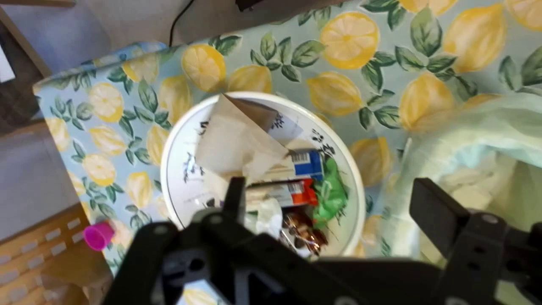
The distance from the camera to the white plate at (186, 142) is twenty inches.
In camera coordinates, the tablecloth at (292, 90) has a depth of nineteen inches.
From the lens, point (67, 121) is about twenty-five inches away.
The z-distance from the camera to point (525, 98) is nine inches.
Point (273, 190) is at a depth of twenty inches.
